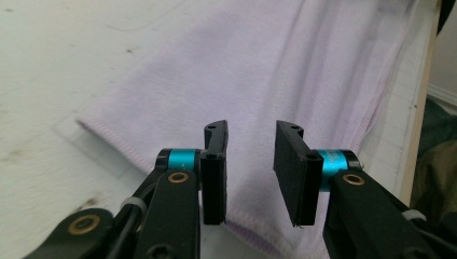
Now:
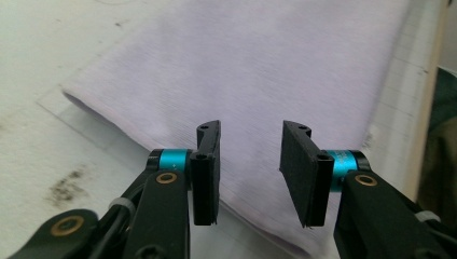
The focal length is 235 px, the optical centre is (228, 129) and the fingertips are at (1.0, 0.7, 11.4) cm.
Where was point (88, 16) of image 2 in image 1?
[101, 42]
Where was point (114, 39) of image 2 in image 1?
[126, 66]
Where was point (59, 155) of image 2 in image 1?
[76, 182]
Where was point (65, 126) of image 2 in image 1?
[80, 153]
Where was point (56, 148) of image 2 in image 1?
[72, 174]
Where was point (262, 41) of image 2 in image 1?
[253, 70]
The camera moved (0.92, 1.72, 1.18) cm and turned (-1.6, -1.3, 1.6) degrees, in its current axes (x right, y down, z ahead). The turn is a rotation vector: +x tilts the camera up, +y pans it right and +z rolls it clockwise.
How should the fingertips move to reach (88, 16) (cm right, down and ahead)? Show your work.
In image 1: (101, 42)
Lens distortion: small
Without the rotation = (101, 42) rotated by (1.6, 1.3, -1.6) degrees = (104, 39)
Parallax in y = 39 - 16 = 23 px
Pixels from centre = 39 - 129 = -90 px
Depth = (focal length * move down - pixels from centre * move ahead) / parallax = (235 * 1.72 - (-90) * 1.18) / 23 = (404.2 - (-106.2)) / 23 = 510.4 / 23 = 22.2 cm
Right of the camera: about -13.4 cm
Down from the camera: about -10.8 cm
From the fingertips = (right, down, depth) - fingertips = (-13.4, -10.8, 22.2) - (1.0, 0.7, 11.4) = (-14.4, -11.5, 10.8) cm
If I closed now, would that point be between the fingertips? no
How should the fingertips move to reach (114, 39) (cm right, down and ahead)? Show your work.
In image 1: (126, 66)
Lens distortion: small
Without the rotation = (126, 66) rotated by (1.6, 1.3, -1.6) degrees = (130, 62)
Parallax in y = 62 - 39 = 23 px
Pixels from centre = 62 - 129 = -67 px
Depth = (focal length * move down - pixels from centre * move ahead) / parallax = (235 * 1.72 - (-67) * 1.18) / 23 = (404.2 - (-79.06)) / 23 = 483.26 / 23 = 21.0 cm
Right of the camera = (x - centre x) * depth / focal length = (114 - 228) * 21.0 / 235 = -10.2 cm
Down from the camera = (y - centre y) * depth / focal length = (39 - 129) * 21.0 / 235 = -8.0 cm
From the fingertips = (right, down, depth) - fingertips = (-10.2, -8.0, 21.0) - (1.0, 0.7, 11.4) = (-11.2, -8.7, 9.6) cm
If I closed now, would that point be between the fingertips? no
